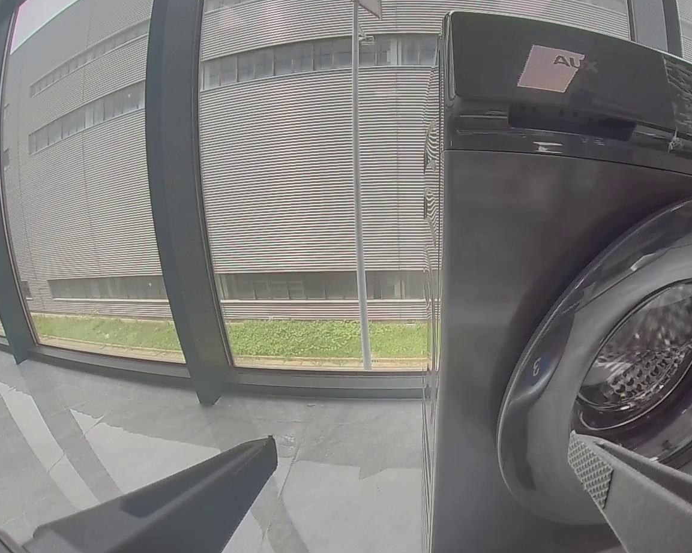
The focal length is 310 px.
(1) The spot at pixel (227, 338) or the grey slatted building located at (297, 147): which one is nearer the camera? Answer in a sentence.
Solution: Between the spot at pixel (227, 338) and the grey slatted building located at (297, 147), the one closer to the camera is the grey slatted building located at (297, 147).
(2) If you stretched a string from the grass strip located at (321, 339) straight to the grey slatted building located at (297, 147), how long would it be (centimeters)? Answer in a sentence.
Solution: Measured in 3D, the distance from the grass strip located at (321, 339) to the grey slatted building located at (297, 147) is 62.9 centimetres.
(3) What's the range from the camera to the grass strip located at (321, 339) (centimeters)? Answer in a sentence.
Solution: The distance from the camera to the grass strip located at (321, 339) is 108.3 centimetres.
(4) Quick one: the spot at pixel (607, 287) nearer the lens than the spot at pixel (633, 413)?
Solution: Yes.
(5) So how far away from us is the spot at pixel (495, 423) in this picture (centimeters)? Answer in a sentence.
Solution: The camera is separated from the spot at pixel (495, 423) by 29.3 centimetres.
